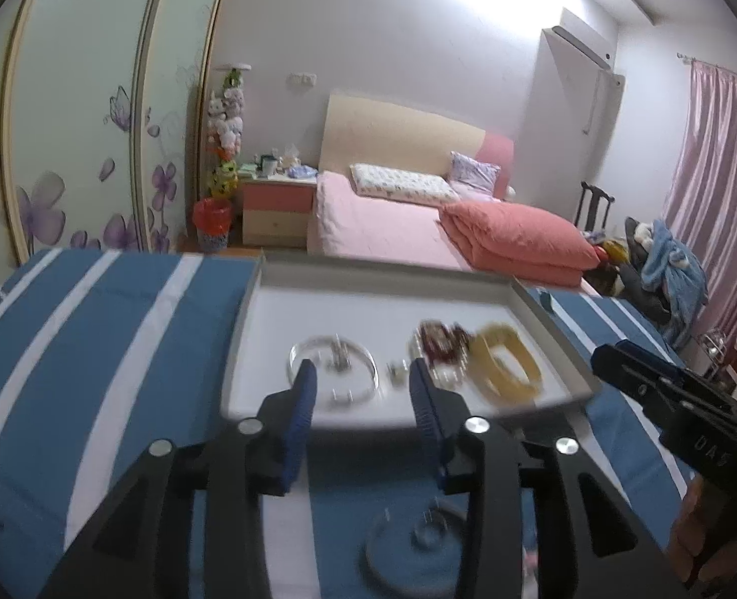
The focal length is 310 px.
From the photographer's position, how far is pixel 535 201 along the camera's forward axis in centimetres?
244.1

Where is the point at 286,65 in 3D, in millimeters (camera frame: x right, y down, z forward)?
(-541, -1547, 1556)

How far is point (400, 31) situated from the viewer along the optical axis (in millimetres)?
1521

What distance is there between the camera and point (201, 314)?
26.5 centimetres

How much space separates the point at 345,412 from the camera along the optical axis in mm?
211

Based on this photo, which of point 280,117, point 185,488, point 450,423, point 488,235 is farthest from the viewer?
point 280,117

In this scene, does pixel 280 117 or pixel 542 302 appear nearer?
pixel 542 302

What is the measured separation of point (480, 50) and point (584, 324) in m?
2.34

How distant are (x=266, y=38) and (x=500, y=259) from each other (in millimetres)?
1992

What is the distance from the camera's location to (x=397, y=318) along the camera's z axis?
318 millimetres

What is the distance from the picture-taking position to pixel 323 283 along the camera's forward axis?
1.093ft

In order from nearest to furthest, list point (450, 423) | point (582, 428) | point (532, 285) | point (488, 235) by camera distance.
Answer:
point (450, 423)
point (582, 428)
point (488, 235)
point (532, 285)

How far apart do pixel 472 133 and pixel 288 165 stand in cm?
136.5

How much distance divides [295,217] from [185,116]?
39.37 inches

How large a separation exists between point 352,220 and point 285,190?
637 millimetres

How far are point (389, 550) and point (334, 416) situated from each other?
103mm

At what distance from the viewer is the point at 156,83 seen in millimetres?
923

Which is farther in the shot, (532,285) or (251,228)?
(251,228)

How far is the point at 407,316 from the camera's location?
325 millimetres

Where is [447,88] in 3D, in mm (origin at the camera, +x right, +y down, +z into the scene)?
(585, -1530, 1811)

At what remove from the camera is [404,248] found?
123.7cm

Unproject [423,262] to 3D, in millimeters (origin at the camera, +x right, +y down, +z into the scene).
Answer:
(210, -140, 1167)
